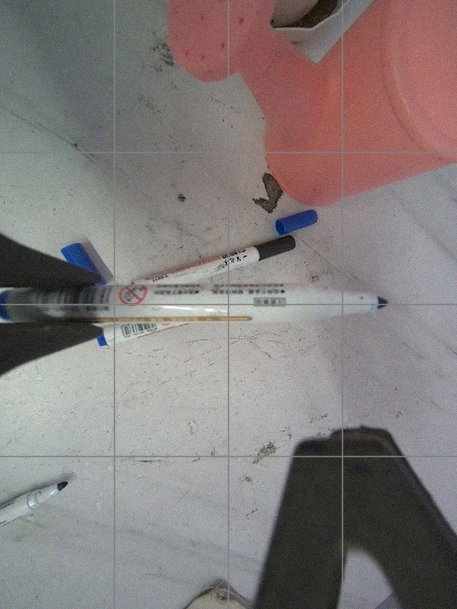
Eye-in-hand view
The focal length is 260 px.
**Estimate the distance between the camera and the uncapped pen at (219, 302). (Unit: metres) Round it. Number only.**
0.09

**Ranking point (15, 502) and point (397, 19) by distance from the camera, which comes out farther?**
point (15, 502)

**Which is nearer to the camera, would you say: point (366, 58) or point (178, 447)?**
point (366, 58)

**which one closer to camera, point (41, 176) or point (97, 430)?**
point (41, 176)

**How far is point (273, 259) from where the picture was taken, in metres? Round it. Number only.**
0.24

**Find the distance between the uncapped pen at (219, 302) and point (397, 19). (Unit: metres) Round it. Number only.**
0.14

